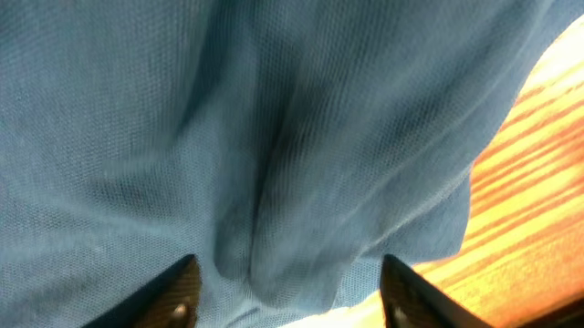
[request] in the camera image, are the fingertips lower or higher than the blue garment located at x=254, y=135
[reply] lower
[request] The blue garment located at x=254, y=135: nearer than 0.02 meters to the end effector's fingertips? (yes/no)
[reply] no
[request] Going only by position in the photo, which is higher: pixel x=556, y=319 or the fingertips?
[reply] the fingertips
